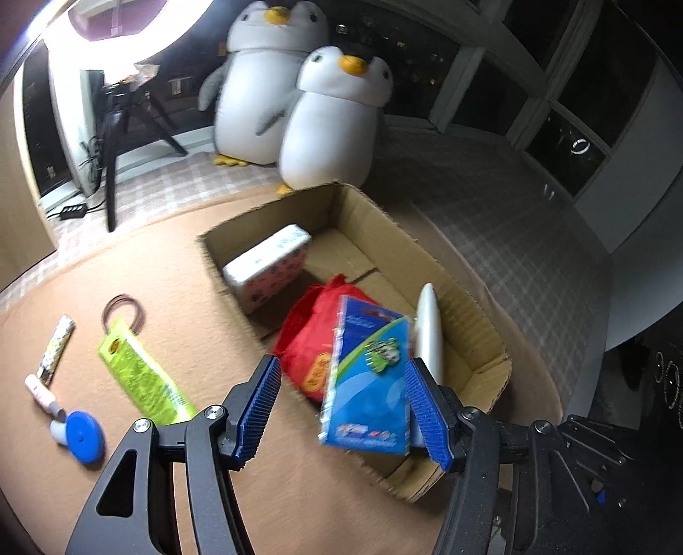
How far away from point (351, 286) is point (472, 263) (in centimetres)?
23.1

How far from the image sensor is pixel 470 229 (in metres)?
0.408

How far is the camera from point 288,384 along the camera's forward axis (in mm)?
154

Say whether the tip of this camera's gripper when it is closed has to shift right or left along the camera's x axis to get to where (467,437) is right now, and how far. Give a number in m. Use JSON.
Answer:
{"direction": "right", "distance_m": 0.040}

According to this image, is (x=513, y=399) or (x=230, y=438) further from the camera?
(x=513, y=399)

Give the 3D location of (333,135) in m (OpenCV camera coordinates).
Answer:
(-0.011, -0.168, 0.250)

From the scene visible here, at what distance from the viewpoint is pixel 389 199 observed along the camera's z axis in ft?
1.265

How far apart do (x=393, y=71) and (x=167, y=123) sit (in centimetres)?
52.1

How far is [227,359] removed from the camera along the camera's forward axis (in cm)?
20.9

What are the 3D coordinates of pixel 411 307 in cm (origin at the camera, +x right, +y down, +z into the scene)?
(7.4, 1.8, 28.0)

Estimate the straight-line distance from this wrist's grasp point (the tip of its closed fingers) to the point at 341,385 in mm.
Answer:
37

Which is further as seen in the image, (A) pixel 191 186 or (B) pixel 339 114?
(A) pixel 191 186

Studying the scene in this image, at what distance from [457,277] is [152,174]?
0.492m

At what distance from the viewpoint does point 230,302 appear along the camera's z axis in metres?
0.170

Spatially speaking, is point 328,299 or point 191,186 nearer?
point 328,299

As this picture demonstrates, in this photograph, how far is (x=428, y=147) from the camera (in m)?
0.572

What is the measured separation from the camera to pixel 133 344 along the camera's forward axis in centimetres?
17.8

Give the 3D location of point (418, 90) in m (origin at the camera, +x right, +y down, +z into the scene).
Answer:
(0.212, -0.560, 0.556)

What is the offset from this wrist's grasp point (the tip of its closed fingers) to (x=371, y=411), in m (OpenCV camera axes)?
(0.018, 0.041, 0.023)

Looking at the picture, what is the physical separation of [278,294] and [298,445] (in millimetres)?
140

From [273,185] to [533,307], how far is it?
1.483 ft

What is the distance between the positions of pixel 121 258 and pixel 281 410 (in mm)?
252

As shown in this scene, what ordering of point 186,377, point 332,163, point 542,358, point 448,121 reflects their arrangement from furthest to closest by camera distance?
point 448,121, point 542,358, point 332,163, point 186,377

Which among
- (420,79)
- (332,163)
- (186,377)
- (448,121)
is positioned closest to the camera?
(186,377)

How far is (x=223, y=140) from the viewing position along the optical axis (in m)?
0.320

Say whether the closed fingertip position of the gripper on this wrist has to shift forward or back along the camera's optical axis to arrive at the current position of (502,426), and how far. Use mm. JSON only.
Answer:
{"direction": "back", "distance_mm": 61}

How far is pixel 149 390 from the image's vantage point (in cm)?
16.2
